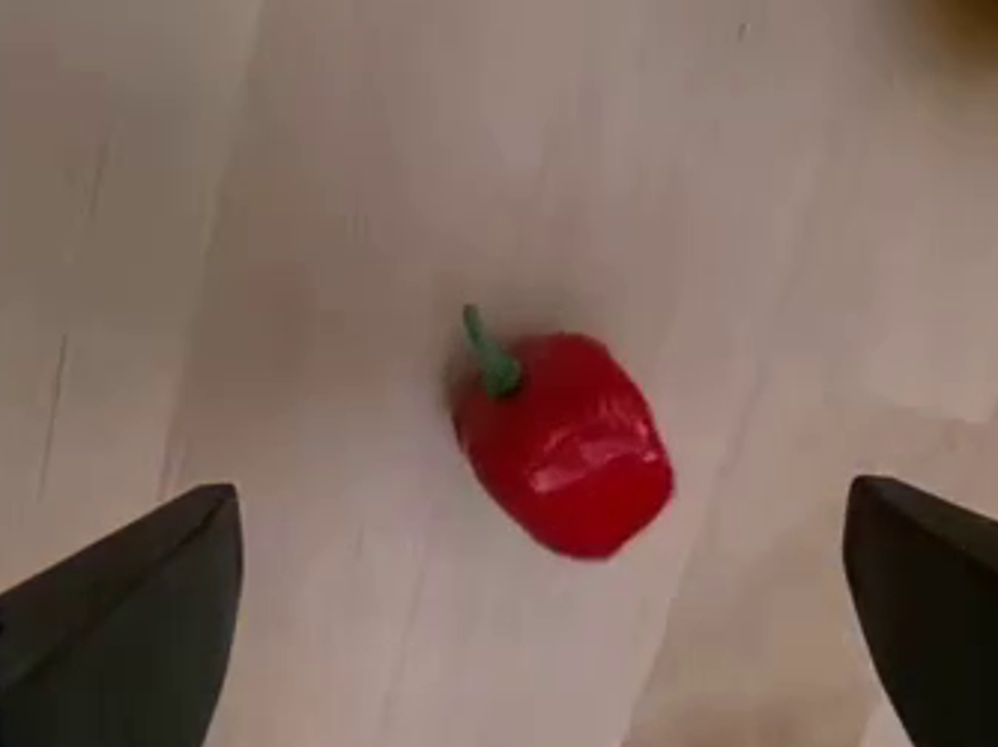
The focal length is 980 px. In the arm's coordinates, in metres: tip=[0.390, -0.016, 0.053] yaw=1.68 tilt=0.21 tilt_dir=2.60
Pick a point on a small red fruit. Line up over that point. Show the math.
Small red fruit: pixel (563, 443)
Going straight down, the gripper lands at: (469, 436)
Offset right in the image ≈ 0.013 m
Offset up in the image ≈ 0.001 m
Image right, in the arm's axes = (cos(yaw), sin(yaw)) = (cos(1.68), sin(1.68)) = (-0.109, 0.994)
Image up, in the arm's axes = (-sin(yaw), cos(yaw)) = (-0.994, -0.109)
Move = offset right · image right + offset up · image up = 0.013 · (-0.109, 0.994) + 0.001 · (-0.994, -0.109) = (-0.002, 0.013) m
New position = tip + move = (0.390, -0.016) + (-0.002, 0.013) = (0.388, -0.003) m
Distance to move = √((-0.002)² + 0.013²) = 0.013 m
Lined up already (within 0.02 m)? 0.013 < 0.02, so yes
